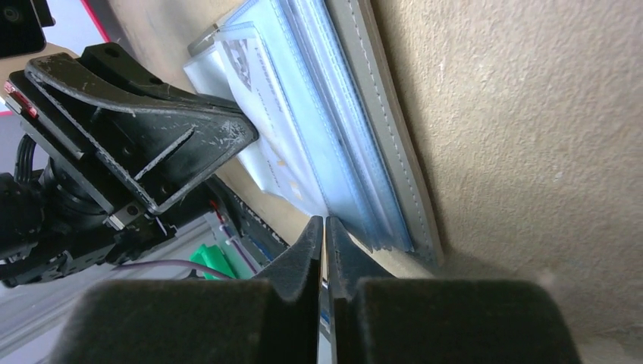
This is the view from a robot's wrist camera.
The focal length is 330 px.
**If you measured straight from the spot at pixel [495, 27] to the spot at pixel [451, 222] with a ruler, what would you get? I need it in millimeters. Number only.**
57

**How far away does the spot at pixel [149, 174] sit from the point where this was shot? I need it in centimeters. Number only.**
18.8

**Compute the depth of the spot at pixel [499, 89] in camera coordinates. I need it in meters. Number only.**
0.067

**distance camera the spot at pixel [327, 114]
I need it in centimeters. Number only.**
10.5

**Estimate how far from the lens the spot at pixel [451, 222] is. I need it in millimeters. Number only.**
100

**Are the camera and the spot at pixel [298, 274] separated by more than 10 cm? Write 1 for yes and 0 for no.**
0

